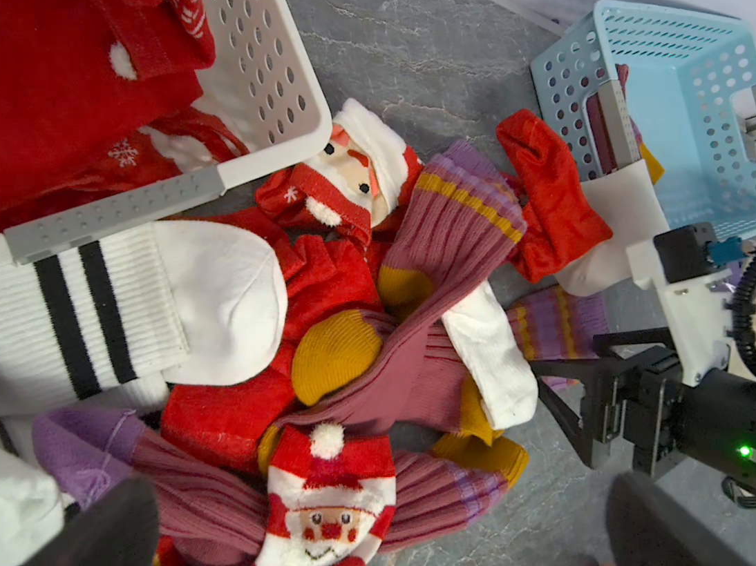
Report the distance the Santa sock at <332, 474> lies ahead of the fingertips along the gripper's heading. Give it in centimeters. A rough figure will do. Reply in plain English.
Projected onto the approach axis, the distance from the fingertips to the Santa sock at <332, 474> comes to 11 cm.

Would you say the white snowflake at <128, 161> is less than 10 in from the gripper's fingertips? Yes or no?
yes

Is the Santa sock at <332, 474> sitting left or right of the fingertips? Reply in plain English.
The side of the gripper that the Santa sock at <332, 474> is on is the left.

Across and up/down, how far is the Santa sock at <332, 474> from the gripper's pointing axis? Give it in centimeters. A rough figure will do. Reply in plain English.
In the gripper's frame, pointing the fingers straight at the Santa sock at <332, 474> calls for a shift of 2 cm to the left and 14 cm down.

